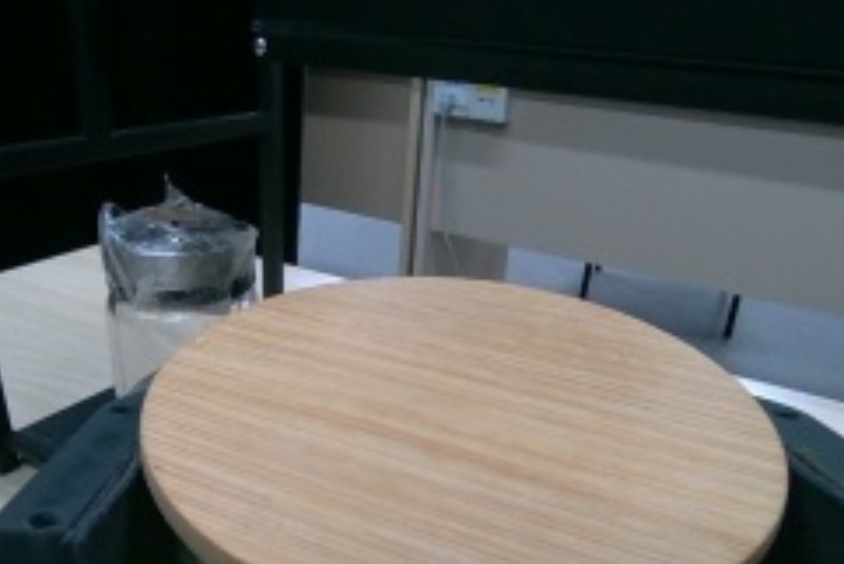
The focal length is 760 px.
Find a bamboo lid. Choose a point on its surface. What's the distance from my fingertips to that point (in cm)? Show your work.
Where the fingertips would meet: pixel (430, 441), depth: about 11.2 cm
Bamboo lid: pixel (471, 474), depth: about 6.1 cm
Ahead = object depth - fingertip depth = 6.1 - 11.2 = -5.1 cm
Right of the fingertips: about -0.1 cm
Down from the fingertips: about -0.1 cm
Total distance = sqrt(ahead^2 + right^2 + down^2) = sqrt((-5.1)^2 + (-0.1)^2 + (-0.1)^2) = 5.1 cm
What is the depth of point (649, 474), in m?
0.06
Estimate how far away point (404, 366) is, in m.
0.08
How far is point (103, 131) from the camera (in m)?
0.34
